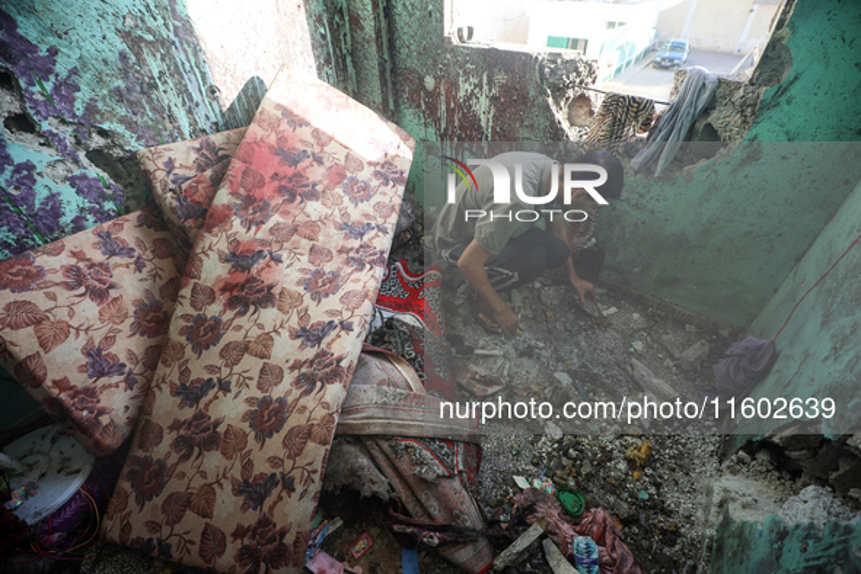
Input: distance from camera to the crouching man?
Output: approximately 1.86 meters
